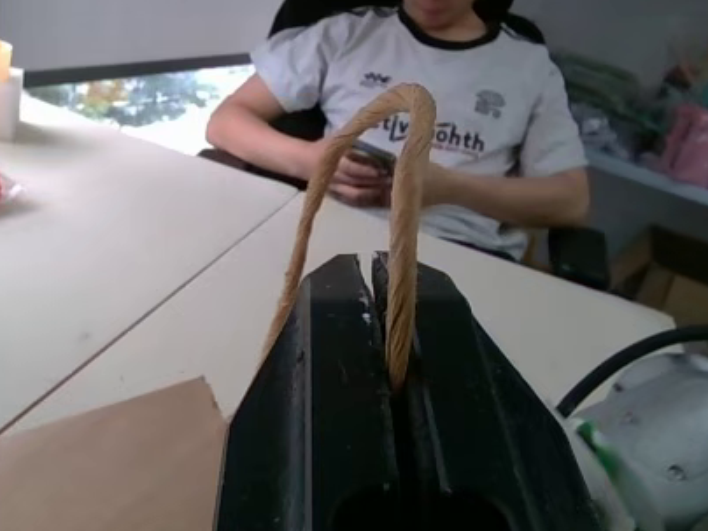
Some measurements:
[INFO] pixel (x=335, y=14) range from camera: 1134 millimetres
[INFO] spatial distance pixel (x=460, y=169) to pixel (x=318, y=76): 276 millimetres
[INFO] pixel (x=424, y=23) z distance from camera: 1066 millimetres
